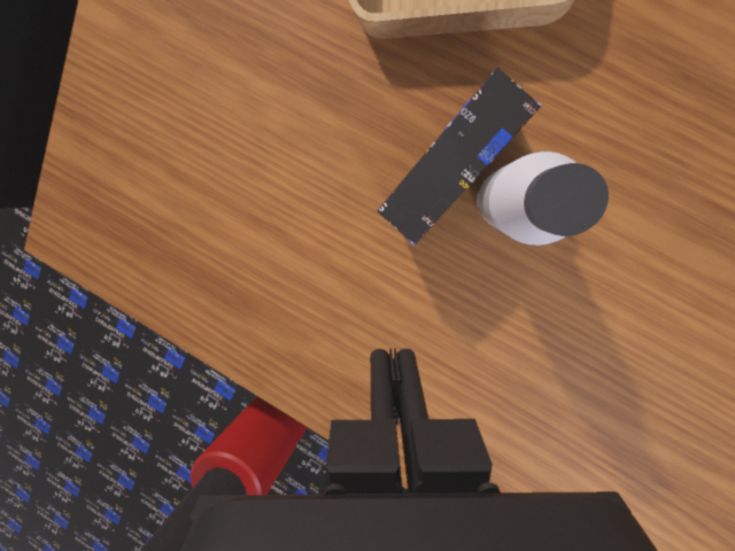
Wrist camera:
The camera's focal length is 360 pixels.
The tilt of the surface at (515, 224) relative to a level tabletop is 70 degrees.
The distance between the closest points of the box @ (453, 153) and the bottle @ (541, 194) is 0.8 cm.
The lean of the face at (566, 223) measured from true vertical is 90 degrees.
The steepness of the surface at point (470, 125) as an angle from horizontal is 0 degrees.
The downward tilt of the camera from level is 73 degrees.
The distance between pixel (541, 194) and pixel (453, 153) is 9.9 cm.
